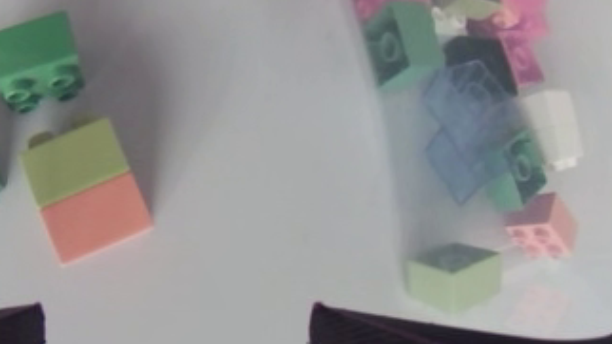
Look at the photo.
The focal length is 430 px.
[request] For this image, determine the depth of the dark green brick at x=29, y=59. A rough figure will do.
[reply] It's 114 millimetres away.
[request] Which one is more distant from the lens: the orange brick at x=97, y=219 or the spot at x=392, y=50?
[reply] The spot at x=392, y=50 lies farther out.
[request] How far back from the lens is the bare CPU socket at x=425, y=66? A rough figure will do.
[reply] I can't spot any bare CPU socket.
